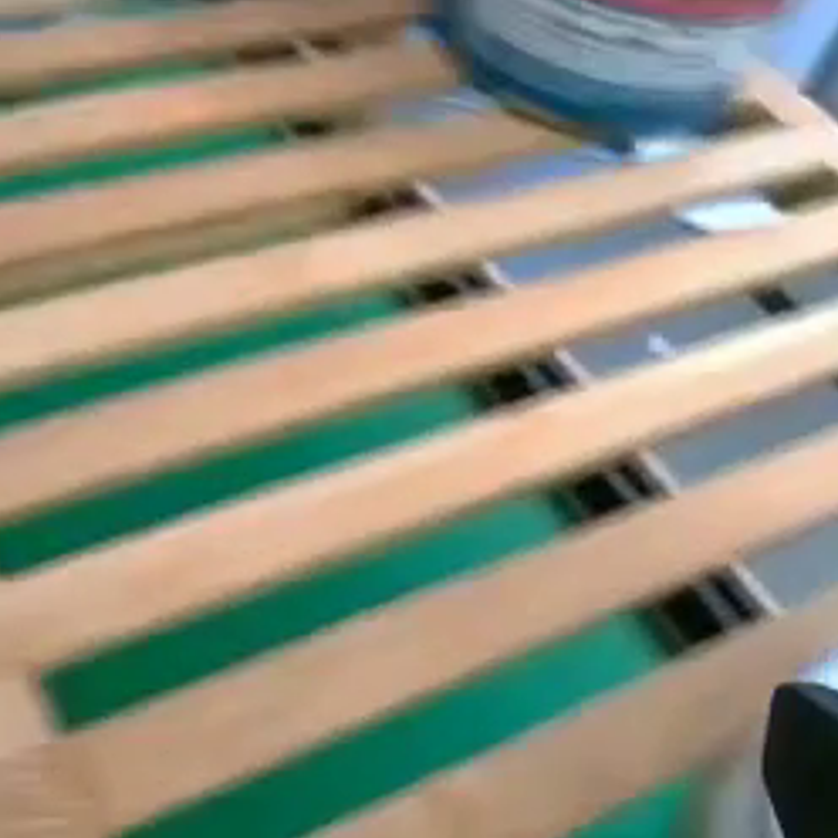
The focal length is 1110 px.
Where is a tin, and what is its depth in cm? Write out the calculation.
Position in the image: (599, 21)
Edge pixels: (447, 35), (758, 35)
Apparent span = 758 − 447 = 311 px
True span ≈ 6.8 cm
Depth = focal length × true span / apparent span = 1110 × 6.8 / 311 = 24.3 cm
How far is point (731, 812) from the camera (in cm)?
14.8
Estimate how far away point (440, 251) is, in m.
0.223
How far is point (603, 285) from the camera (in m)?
0.224
